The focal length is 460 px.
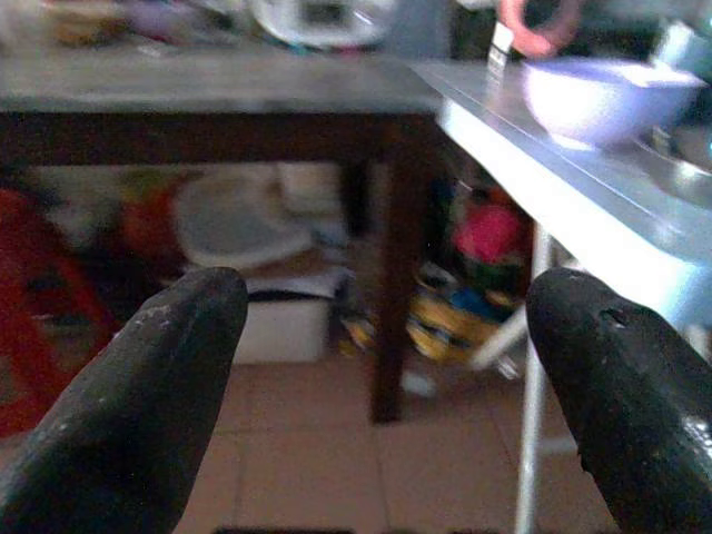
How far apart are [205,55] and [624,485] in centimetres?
87.5

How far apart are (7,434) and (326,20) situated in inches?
38.65

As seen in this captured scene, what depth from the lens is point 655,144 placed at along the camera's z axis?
0.370 metres

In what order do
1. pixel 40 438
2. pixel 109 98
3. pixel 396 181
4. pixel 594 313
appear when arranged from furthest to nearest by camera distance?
pixel 396 181, pixel 109 98, pixel 594 313, pixel 40 438

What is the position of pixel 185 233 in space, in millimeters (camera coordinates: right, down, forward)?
(-408, -80, 1035)

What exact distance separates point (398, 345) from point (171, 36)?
0.746 metres

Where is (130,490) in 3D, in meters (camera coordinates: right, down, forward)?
(-0.031, 0.029, 0.059)

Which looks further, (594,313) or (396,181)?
(396,181)

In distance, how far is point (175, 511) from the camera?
0.227 ft

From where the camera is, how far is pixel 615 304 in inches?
3.01

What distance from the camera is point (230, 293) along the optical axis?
0.297 ft

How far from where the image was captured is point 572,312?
0.083m

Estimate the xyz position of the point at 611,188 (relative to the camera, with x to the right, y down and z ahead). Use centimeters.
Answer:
(18.1, -5.8, 32.7)

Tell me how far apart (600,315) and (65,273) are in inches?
42.13

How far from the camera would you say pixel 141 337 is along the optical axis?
6.7 cm

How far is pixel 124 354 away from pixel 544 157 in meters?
0.381

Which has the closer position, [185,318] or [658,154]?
[185,318]

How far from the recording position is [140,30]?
876 millimetres

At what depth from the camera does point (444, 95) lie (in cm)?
58.1

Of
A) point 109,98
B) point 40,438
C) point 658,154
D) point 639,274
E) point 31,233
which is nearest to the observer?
point 40,438

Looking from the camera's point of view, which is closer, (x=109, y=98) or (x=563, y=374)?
(x=563, y=374)

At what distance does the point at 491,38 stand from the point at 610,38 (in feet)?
0.750

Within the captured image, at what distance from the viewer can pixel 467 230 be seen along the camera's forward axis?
3.501ft
